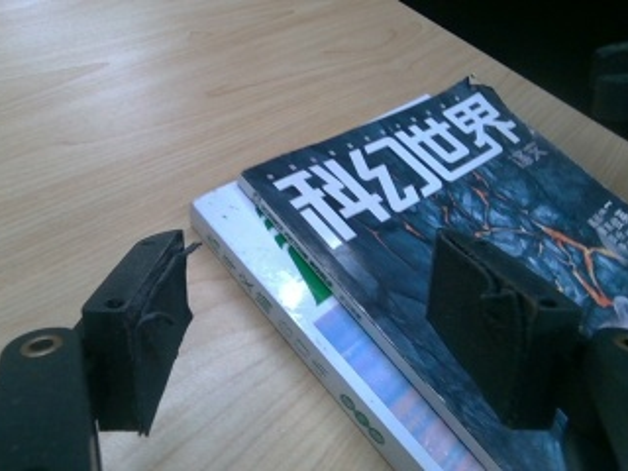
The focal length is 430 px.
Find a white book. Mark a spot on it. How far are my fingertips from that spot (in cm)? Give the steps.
Where the fingertips would meet: pixel (305, 260), depth ≈ 11.2 cm
White book: pixel (401, 426), depth ≈ 14.4 cm
Ahead = object depth - fingertip depth = 14.4 - 11.2 = 3.2 cm
Right of the fingertips ≈ 3.6 cm
Down from the fingertips ≈ 5.9 cm
Straight-line distance = √(ahead² + right² + down²) = √(3.2² + 3.6² + 5.9²) = 7.6 cm
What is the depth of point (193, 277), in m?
0.18
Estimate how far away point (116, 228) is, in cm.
18.5
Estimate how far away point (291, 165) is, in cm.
19.5
